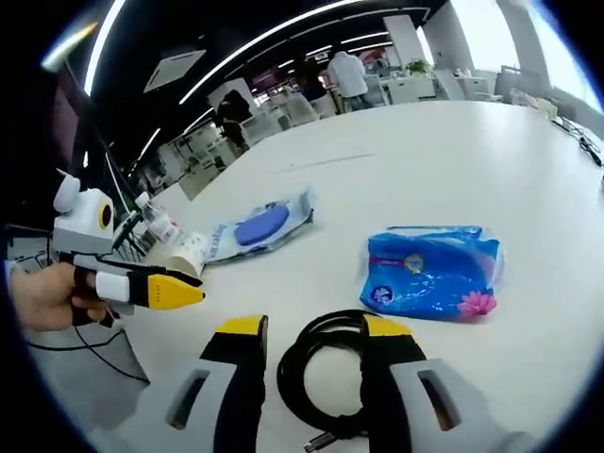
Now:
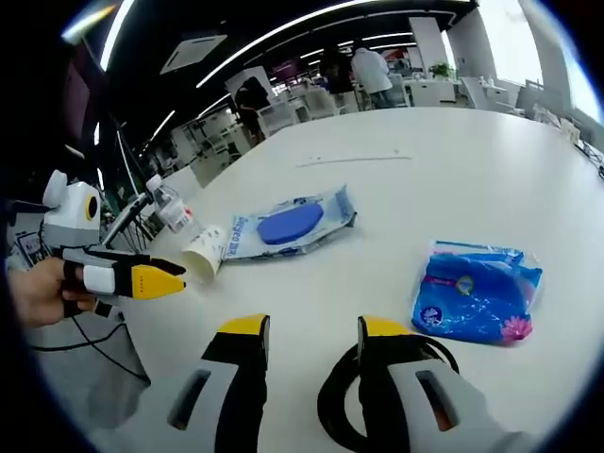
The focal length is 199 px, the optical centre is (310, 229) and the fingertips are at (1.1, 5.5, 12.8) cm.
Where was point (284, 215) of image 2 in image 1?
[256, 219]
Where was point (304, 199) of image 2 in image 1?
[274, 203]
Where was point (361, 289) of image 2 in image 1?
[318, 278]
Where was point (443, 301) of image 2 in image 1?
[392, 280]
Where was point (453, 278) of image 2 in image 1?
[401, 258]
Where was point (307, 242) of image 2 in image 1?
[273, 239]
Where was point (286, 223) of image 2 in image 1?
[257, 225]
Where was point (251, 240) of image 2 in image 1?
[228, 243]
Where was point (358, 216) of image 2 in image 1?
[316, 212]
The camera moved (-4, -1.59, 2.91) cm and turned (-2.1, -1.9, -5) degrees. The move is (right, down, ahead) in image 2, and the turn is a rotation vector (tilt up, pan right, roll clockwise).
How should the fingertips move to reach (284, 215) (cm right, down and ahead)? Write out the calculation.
Match in image 1: (256, 219)
Lens distortion: small
Without the rotation = (256, 219) rotated by (2.1, 1.9, 5) degrees = (264, 207)
Disparity in x = 264 − 284 = -20 px
Pixels from centre = 264 − 310 = -46 px
Depth = (focal length × move right − pixels from centre × move ahead) ÷ disparity = (199 × (-4) − (-46) × 2.91) ÷ (-20) = (-796 − (-133.86)) ÷ (-20) = -662.14 ÷ (-20) = 33.1 cm
Right of the camera = (x − centre x) × depth ÷ focal length = (284 − 310) × 33.1 ÷ 199 = -4.3 cm
Down from the camera = (y − centre y) × depth ÷ focal length = (215 − 229) × 33.1 ÷ 199 = -2.3 cm
From the fingertips = (right, down, depth) − fingertips = (-4.3, -2.3, 33.1) − (1.1, 5.5, 12.8) = (-5.4, -7.8, 20.3) cm
Between the fingers? no
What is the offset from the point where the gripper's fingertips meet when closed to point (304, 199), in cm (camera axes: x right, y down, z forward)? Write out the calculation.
Match in image 1: (274, 203)
Lens distortion: small
Without the rotation = (274, 203) rotated by (2.1, 1.9, 5) degrees = (283, 193)
Disparity in x = 283 − 304 = -21 px
Pixels from centre = 283 − 310 = -27 px
Depth = (focal length × move right − pixels from centre × move ahead) ÷ disparity = (199 × (-4) − (-27) × 2.91) ÷ (-21) = (-796 − (-78.57)) ÷ (-21) = -717.43 ÷ (-21) = 34.2 cm
Right of the camera = (x − centre x) × depth ÷ focal length = (304 − 310) × 34.2 ÷ 199 = -1.0 cm
Down from the camera = (y − centre y) × depth ÷ focal length = (199 − 229) × 34.2 ÷ 199 = -5.2 cm
From the fingertips = (right, down, depth) − fingertips = (-1.0, -5.2, 34.2) − (1.1, 5.5, 12.8) = (-2.1, -10.7, 21.4) cm
Between the fingers? no
